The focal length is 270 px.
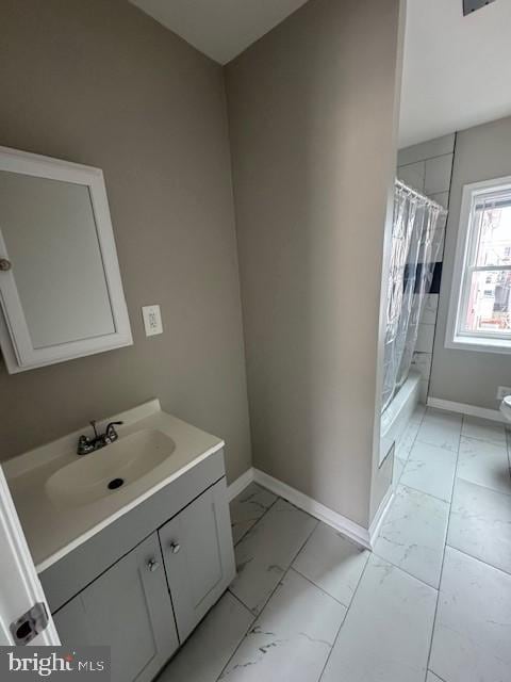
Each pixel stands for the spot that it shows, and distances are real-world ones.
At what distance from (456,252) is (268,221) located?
1967mm

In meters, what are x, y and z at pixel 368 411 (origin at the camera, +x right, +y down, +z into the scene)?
(0.55, 0.34, 1.32)

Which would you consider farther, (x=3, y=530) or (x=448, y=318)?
(x=448, y=318)

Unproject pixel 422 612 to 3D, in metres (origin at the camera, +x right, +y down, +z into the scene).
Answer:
(0.72, 1.18, 1.19)

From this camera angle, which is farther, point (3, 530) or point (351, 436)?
point (351, 436)

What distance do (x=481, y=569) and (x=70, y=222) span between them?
93.9 inches

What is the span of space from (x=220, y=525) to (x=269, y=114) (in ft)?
6.29

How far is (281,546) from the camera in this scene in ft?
4.99

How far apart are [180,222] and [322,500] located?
174 centimetres

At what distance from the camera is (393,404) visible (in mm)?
2199

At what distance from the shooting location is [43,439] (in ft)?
3.38

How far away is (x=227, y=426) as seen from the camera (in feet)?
5.81

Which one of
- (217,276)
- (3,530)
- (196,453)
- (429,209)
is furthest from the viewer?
(429,209)

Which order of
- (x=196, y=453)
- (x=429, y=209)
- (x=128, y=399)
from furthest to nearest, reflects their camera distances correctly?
(x=429, y=209) → (x=128, y=399) → (x=196, y=453)

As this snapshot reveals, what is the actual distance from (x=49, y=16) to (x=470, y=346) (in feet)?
10.7

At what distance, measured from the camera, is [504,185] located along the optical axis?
217 cm

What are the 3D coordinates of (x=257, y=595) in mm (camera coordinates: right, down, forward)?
(8, 1197, 1293)

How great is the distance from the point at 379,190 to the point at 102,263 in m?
1.13

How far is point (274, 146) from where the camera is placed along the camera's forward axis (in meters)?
1.36

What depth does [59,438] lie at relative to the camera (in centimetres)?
106

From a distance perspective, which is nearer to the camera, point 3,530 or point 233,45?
point 3,530

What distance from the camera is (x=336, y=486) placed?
1543 millimetres

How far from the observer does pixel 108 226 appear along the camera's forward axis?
1.08 m
